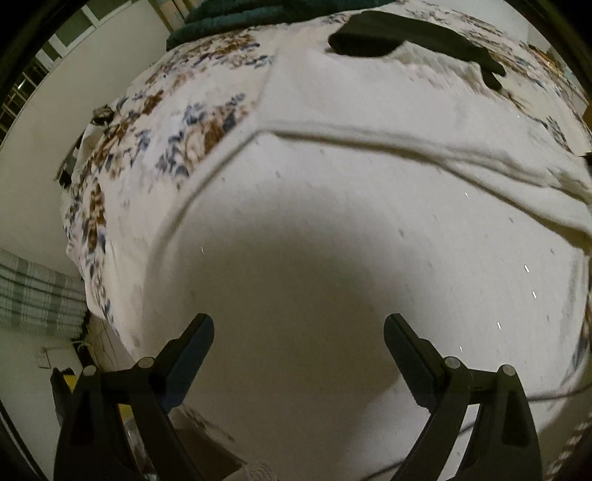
Calculate the distance from the spot at pixel column 140, row 201 to the spot at pixel column 296, row 272. Use millimetres.
=> Around 236 mm.
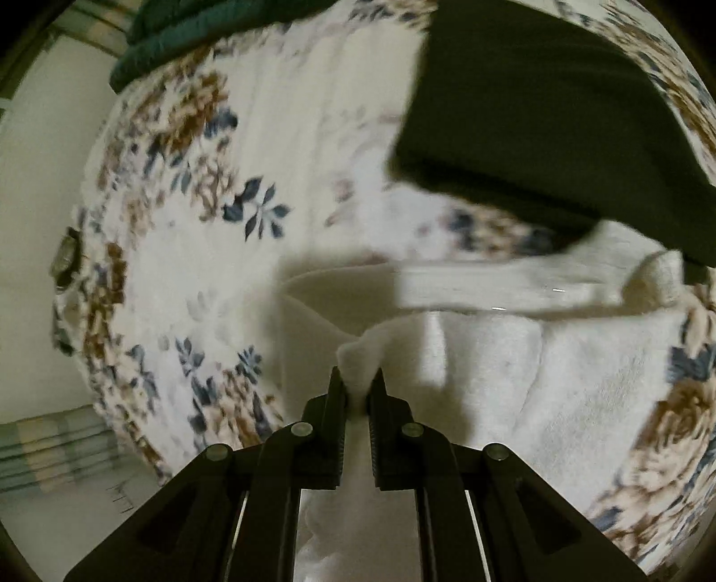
Calculate the distance from the spot at pixel column 542, row 338 to the spot at pixel column 490, row 383. Use millimetres.
=> Around 45 mm.
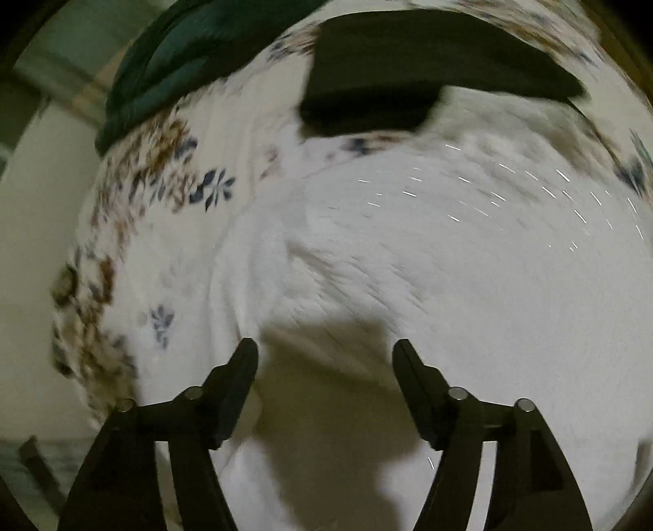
Calculate the distance from the spot at pixel column 178, row 467 to the spot at pixel column 383, row 67. Use millimetres.
=> Around 263 mm.
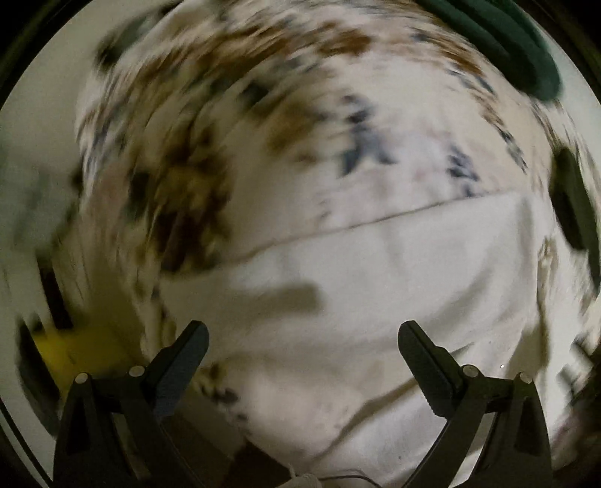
Calculate the distance from the spot at pixel column 461, row 268 to the spot at pixel column 293, row 127. Use millimetres.
=> Around 182 mm.
